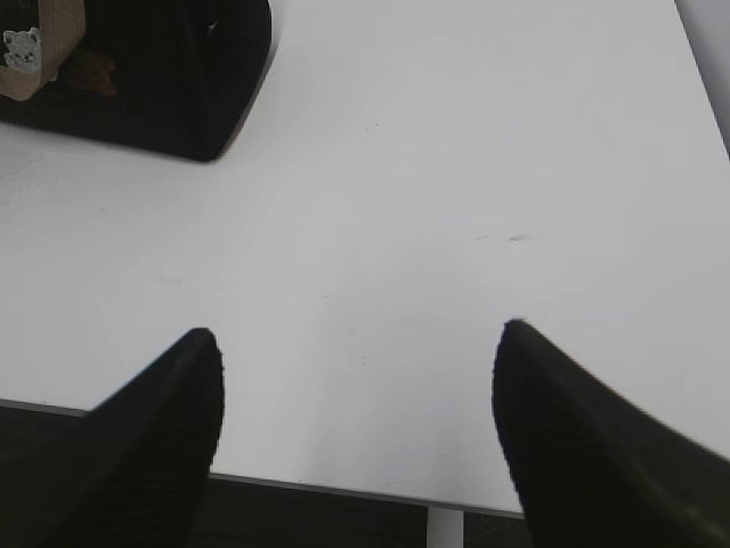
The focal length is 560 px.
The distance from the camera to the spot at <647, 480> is 6.6 cm.
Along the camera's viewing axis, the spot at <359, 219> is 41.4 cm out.
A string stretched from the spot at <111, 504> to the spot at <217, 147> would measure 38.7 cm.
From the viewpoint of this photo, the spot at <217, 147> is 43.0 cm away.
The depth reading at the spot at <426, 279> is 39.0 cm.
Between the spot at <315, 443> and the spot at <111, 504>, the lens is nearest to the spot at <111, 504>.
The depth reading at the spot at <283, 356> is 35.1 cm.
